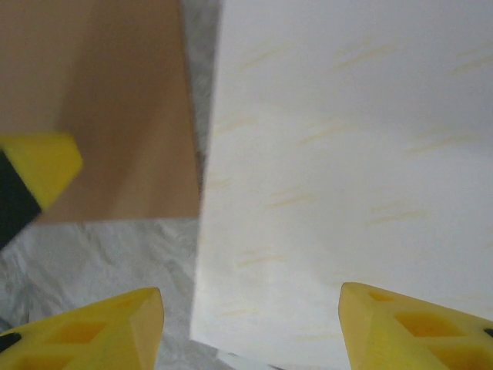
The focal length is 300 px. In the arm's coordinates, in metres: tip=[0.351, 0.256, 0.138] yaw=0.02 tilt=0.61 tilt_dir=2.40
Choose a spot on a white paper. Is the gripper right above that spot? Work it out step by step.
White paper: at (350, 167)
Spot straight below the gripper: (327, 235)
Error right in the image ≈ 0.014 m
Error up in the image ≈ 0.042 m
Image right, in the arm's axes = (cos(yaw), sin(yaw)) = (cos(0.02), sin(0.02)) = (1.000, 0.020)
Image up, in the arm's axes = (-sin(yaw), cos(yaw)) = (-0.020, 1.000)
Move = error right × image right + error up × image up = 0.014 × (1.000, 0.020) + 0.042 × (-0.020, 1.000) = (0.013, 0.042) m
Target = tip + move = (0.351, 0.256) + (0.013, 0.042) = (0.364, 0.298) m
Length of the move = √(0.013² + 0.042²) = 0.044 m
Lined up (within 0.02 m)? 0.044 ≥ 0.02, so no
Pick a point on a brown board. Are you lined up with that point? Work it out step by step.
Brown board: at (93, 69)
Spot straight below the gripper: (327, 235)
Error right in the image ≈ -0.225 m
Error up in the image ≈ 0.145 m
Image right, in the arm's axes = (cos(yaw), sin(yaw)) = (cos(0.02), sin(0.02)) = (1.000, 0.020)
Image up, in the arm's axes = (-sin(yaw), cos(yaw)) = (-0.020, 1.000)
Move = error right × image right + error up × image up = -0.225 × (1.000, 0.020) + 0.145 × (-0.020, 1.000) = (-0.228, 0.140) m
Target = tip + move = (0.351, 0.256) + (-0.228, 0.140) = (0.123, 0.396) m
Length of the move = √((-0.228)² + 0.140²) = 0.268 m
Lined up (within 0.02 m)? 0.268 ≥ 0.02, so no
